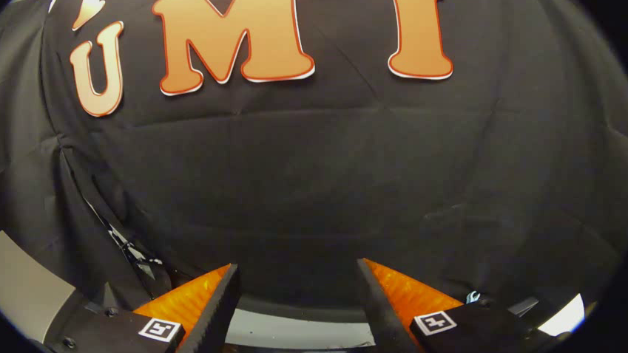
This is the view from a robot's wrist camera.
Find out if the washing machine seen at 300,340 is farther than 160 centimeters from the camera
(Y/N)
N
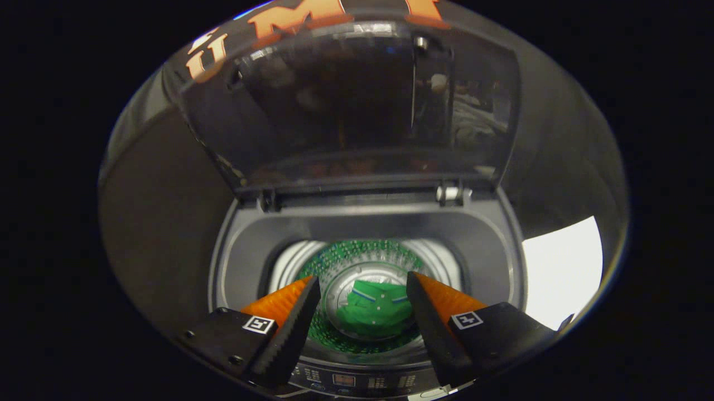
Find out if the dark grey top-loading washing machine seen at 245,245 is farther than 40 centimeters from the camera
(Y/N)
N
